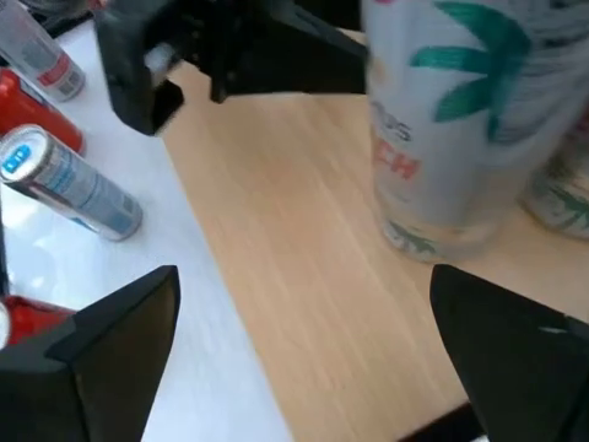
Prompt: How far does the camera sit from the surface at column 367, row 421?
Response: 16.9 cm

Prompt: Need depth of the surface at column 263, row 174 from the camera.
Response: 22.7 cm

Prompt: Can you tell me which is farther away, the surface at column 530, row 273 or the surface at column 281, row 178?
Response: the surface at column 281, row 178

